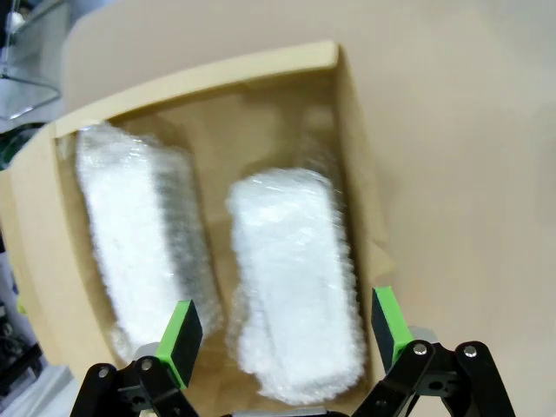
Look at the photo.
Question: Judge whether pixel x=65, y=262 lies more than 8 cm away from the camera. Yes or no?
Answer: Yes

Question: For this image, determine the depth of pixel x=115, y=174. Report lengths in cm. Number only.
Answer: 17.2

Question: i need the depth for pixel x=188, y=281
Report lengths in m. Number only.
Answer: 0.215

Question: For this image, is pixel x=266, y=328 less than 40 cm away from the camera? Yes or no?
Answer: Yes

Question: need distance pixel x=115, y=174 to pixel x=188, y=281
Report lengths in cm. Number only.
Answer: 9.1

